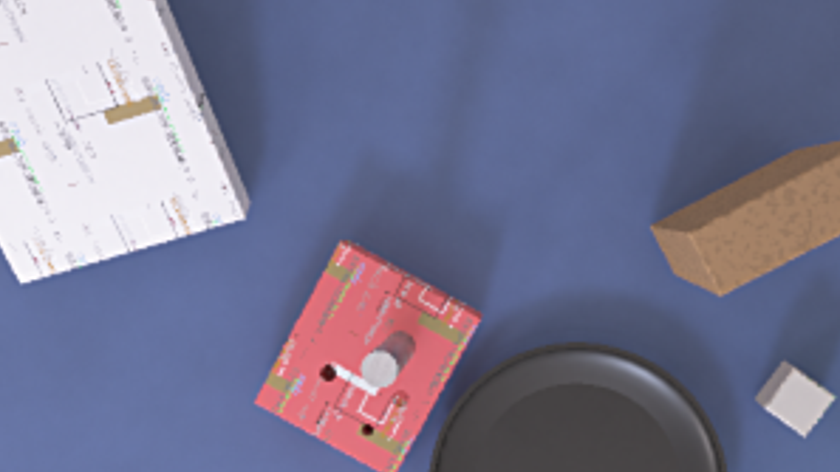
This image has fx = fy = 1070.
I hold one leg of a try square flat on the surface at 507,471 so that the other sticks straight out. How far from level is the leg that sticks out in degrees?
90

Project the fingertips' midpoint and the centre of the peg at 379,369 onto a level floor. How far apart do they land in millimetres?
57

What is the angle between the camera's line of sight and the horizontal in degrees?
84

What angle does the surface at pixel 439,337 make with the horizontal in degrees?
0

